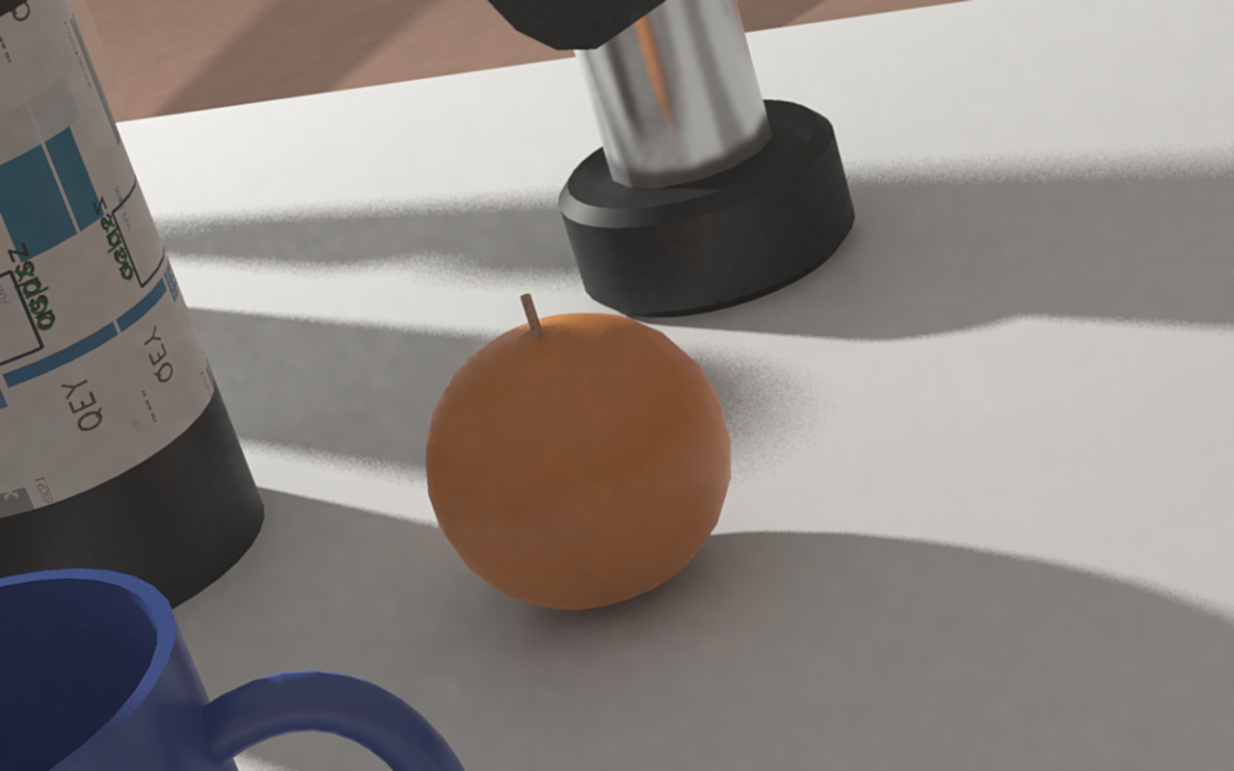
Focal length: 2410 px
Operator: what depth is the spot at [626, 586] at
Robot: 534 mm
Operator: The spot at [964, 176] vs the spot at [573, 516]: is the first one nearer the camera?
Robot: nope
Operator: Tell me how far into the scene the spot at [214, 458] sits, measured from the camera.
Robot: 623 mm
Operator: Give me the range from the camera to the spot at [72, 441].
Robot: 591 mm
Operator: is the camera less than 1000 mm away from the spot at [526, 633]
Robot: yep
